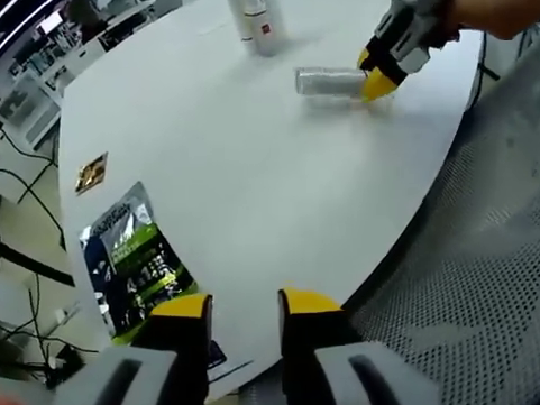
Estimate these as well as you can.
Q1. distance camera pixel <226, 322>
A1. Around 17.1 cm.

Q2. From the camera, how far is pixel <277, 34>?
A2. Around 31.3 cm.

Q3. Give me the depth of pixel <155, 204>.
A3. Around 23.8 cm.

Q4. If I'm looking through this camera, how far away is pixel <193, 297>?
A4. Around 10.0 cm.

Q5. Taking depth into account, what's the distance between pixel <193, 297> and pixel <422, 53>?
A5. Around 25.3 cm.

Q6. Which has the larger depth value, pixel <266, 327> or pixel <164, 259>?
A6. Pixel <164, 259>.

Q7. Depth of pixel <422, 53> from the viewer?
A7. Around 14.9 cm.

